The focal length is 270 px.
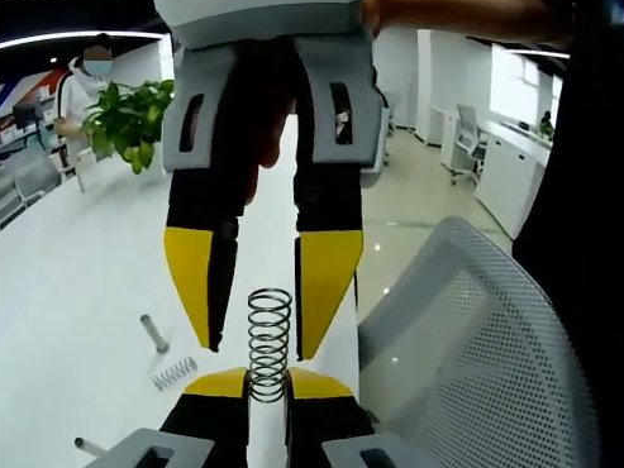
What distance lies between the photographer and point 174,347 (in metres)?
0.258

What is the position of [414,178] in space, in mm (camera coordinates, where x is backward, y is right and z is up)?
(-2983, 1229, 652)

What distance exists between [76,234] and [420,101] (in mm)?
5267

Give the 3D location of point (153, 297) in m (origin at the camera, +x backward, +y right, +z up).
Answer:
(-0.320, -0.219, -0.089)

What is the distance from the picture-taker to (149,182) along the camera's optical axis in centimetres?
68.4

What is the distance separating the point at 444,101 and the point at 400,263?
12.046 ft

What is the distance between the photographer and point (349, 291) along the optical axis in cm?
35.1

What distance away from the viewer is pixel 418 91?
429.8cm

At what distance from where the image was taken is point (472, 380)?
0.187 m

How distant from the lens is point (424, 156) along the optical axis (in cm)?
388.1

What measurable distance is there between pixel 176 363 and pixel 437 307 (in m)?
0.275

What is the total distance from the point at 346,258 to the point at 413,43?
5.990 meters

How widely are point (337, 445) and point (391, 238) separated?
6.517 feet

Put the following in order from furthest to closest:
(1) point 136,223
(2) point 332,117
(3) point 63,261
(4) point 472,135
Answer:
(4) point 472,135
(1) point 136,223
(3) point 63,261
(2) point 332,117

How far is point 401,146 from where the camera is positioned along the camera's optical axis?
4272 mm

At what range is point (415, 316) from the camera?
0.249 m

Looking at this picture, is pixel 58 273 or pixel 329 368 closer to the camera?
pixel 329 368

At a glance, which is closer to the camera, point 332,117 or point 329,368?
point 332,117

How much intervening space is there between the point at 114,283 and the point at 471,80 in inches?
207.40

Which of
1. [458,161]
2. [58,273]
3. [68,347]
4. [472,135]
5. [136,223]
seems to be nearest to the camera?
[68,347]

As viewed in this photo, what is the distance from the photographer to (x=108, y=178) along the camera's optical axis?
0.770 meters

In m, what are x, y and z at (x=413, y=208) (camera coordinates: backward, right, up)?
(-2.360, 0.944, 0.244)
